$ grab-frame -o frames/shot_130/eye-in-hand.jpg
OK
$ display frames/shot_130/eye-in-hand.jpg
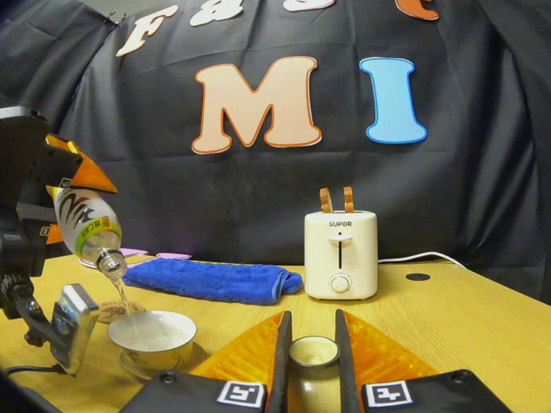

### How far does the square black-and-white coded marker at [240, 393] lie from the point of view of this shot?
Around 2.4 in.

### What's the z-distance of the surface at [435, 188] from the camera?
Around 22.0 in.

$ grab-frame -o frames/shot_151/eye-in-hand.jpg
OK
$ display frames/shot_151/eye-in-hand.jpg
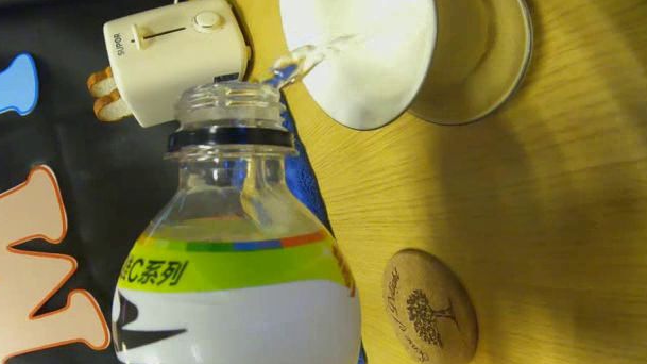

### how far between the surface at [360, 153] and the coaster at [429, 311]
Around 5.0 in.

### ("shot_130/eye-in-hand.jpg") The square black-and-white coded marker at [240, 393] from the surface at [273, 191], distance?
Around 26.8 in.

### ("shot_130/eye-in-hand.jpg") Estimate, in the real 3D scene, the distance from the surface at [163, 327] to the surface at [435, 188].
Around 25.5 in.

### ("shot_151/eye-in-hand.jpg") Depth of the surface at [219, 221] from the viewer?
Around 2.9 in.

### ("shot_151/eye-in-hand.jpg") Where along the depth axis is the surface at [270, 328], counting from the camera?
Around 2.5 in.

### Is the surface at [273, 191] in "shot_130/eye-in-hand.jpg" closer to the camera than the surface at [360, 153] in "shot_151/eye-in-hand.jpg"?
Nope.

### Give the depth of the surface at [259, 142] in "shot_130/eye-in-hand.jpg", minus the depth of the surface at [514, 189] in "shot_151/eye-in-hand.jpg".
23.3 in.

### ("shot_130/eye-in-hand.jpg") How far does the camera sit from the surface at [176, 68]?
Around 30.9 in.

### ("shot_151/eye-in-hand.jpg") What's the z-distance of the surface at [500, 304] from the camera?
Around 5.9 in.

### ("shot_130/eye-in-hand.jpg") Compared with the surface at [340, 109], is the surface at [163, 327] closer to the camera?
Yep.

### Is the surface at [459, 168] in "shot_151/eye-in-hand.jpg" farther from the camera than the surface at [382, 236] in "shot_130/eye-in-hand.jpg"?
Nope.

